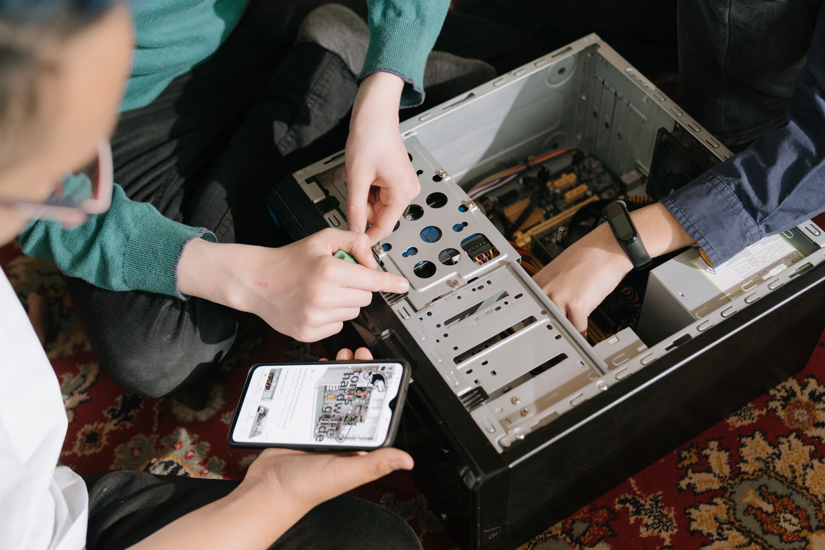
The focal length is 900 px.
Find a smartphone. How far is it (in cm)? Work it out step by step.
Position in the image: (320, 406)
Edges: (234, 414), (406, 394)
Size in pixels = sqrt((406 - 234)^2 + (414 - 394)^2) = 173 px
True size: about 14.7 cm
Distance from the camera = focal length * true size / size in pixels = 900 * 14.7 / 173 = 76.5 cm
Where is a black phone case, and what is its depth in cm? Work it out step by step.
Position in the image: (328, 448)
Edges: (229, 426), (406, 397)
Size in pixels = sqrt((406 - 229)^2 + (426 - 397)^2) = 179 px
True size: about 14.6 cm
Distance from the camera = focal length * true size / size in pixels = 900 * 14.6 / 179 = 73.4 cm
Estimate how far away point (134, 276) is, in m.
0.862
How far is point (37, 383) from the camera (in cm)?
76.3
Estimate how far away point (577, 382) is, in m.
0.747
